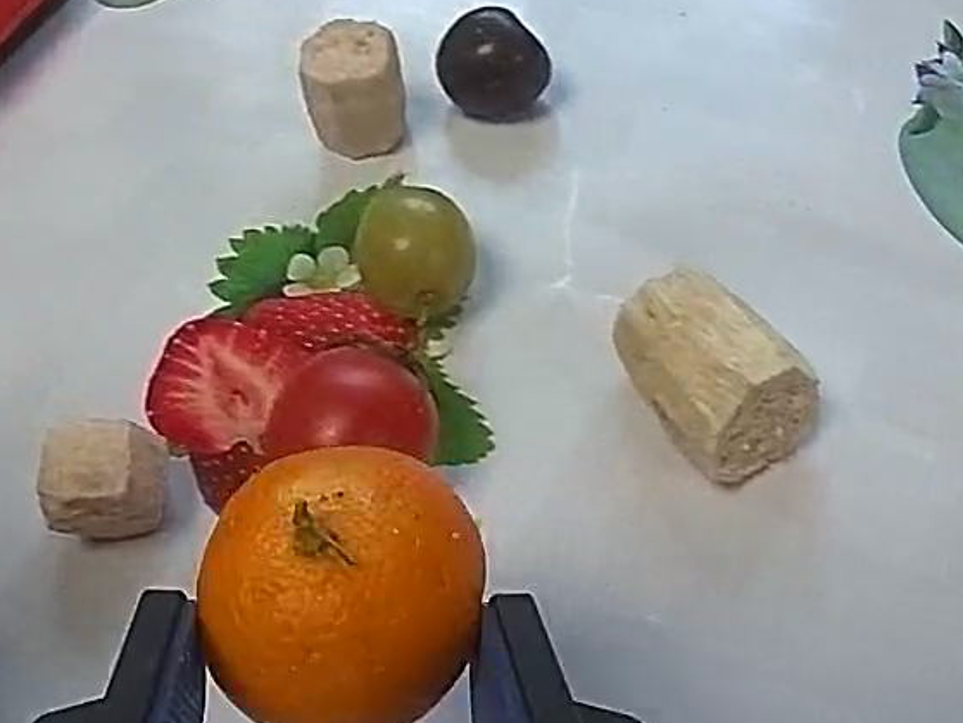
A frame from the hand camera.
<question>In this photo, which way should my eyes move to go from the beige cork-like block at (x=729, y=387) to the orange at (x=346, y=566), right or left?</question>
<answer>left</answer>
<question>Turning the picture 90 degrees anticlockwise into portrait, which half would hold the beige cork-like block at (x=729, y=387), the top or bottom?</question>
<answer>top</answer>
<question>Suppose scene points in front of the lens get negative z values. Which object's z is the maximum of the two, the orange at (x=346, y=566) or the beige cork-like block at (x=729, y=387)?</question>
<answer>the orange</answer>
<question>Sorting the grape at (x=411, y=247) and the beige cork-like block at (x=729, y=387) by pixel row counted from the top, largest first, which ends up first in the list: the beige cork-like block at (x=729, y=387) or the grape at (x=411, y=247)?</question>
<answer>the beige cork-like block</answer>
